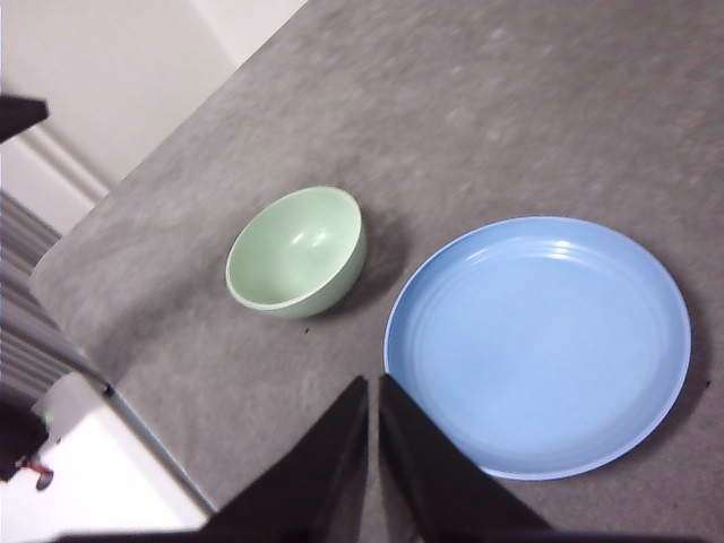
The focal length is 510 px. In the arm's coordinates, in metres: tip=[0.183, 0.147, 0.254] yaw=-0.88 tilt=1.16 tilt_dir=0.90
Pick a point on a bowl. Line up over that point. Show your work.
Bowl: pixel (295, 259)
Where the gripper would land: below the picture
Error right in the picture: about -0.179 m
Error up in the picture: about 0.295 m
Picture right, in the arm's axes = (cos(yaw), sin(yaw)) = (cos(-0.88), sin(-0.88)) = (0.637, -0.771)
Picture up, in the arm's axes = (-sin(yaw), cos(yaw)) = (0.771, 0.637)
Move = error right * picture right + error up * picture up = -0.179 * (0.637, -0.771) + 0.295 * (0.771, 0.637) = (0.113, 0.326) m
Target = tip + move = (0.183, 0.147) + (0.113, 0.326) = (0.296, 0.473) m
Distance to move = sqrt(0.113^2 + 0.326^2) = 0.345 m
Lined up before the move (within 0.02 m)? 0.345 >= 0.02, so no
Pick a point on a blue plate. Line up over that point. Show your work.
Blue plate: pixel (539, 334)
Where the gripper would land: below the picture
Error right in the picture: about 0.030 m
Error up in the picture: about 0.152 m
Picture right, in the arm's axes = (cos(yaw), sin(yaw)) = (cos(-0.88), sin(-0.88)) = (0.637, -0.771)
Picture up, in the arm's axes = (-sin(yaw), cos(yaw)) = (0.771, 0.637)
Move = error right * picture right + error up * picture up = 0.030 * (0.637, -0.771) + 0.152 * (0.771, 0.637) = (0.136, 0.074) m
Target = tip + move = (0.183, 0.147) + (0.136, 0.074) = (0.319, 0.221) m
Distance to move = sqrt(0.136^2 + 0.074^2) = 0.155 m
Lined up before the move (within 0.02 m)? 0.155 >= 0.02, so no
